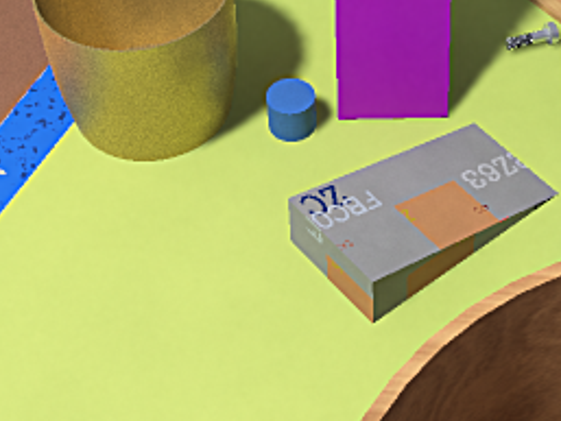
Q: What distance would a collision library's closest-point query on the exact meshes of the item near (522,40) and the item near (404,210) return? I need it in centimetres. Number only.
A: 4.9
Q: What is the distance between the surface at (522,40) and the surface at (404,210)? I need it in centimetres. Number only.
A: 13.2
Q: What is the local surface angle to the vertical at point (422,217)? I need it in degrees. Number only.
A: 75
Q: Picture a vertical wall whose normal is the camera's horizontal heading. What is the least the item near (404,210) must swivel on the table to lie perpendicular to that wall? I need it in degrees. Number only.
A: 56
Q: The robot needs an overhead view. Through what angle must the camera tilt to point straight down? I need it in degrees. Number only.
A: 39
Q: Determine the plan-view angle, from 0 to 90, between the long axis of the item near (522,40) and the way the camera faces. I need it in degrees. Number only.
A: 77
